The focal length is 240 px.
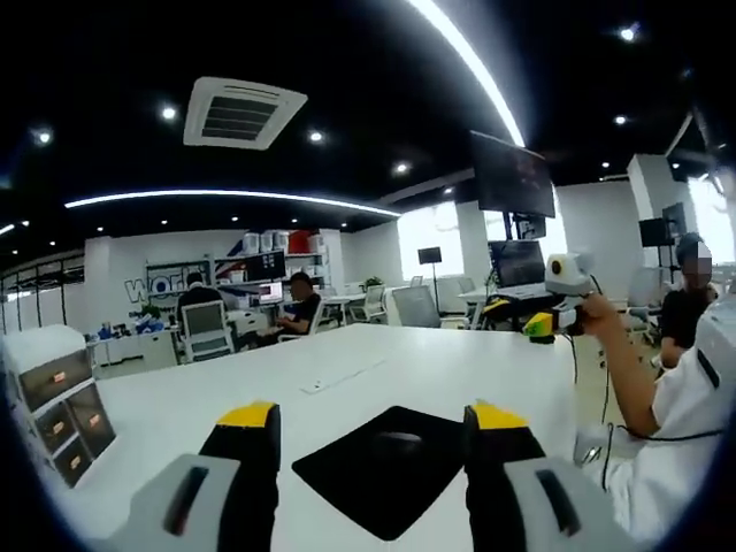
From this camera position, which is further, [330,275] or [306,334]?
[330,275]

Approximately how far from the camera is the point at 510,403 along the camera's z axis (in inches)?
15.25

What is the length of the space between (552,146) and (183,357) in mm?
5538

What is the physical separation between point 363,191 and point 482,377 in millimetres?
4579

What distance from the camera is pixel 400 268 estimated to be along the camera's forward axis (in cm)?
589.7

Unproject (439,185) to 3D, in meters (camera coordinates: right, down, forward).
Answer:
(1.272, -1.986, 4.131)

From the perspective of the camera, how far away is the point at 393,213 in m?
5.541

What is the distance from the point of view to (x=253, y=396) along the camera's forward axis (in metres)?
0.534

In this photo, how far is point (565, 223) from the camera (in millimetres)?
3117

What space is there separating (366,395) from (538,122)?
3.354 m

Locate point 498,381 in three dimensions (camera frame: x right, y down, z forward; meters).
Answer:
(0.299, 0.213, 0.489)

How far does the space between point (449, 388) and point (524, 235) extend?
174.3cm

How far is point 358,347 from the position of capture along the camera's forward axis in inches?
36.95

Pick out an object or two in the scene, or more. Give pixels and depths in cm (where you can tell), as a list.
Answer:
- monitor (514, 178): 84.8 cm
- white sleeve (690, 391)
- mouse (397, 438): 31.1 cm
- white tabletop (173, 397)

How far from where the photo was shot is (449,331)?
102.3 cm

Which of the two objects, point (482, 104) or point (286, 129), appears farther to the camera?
point (286, 129)

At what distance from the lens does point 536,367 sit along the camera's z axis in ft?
1.660
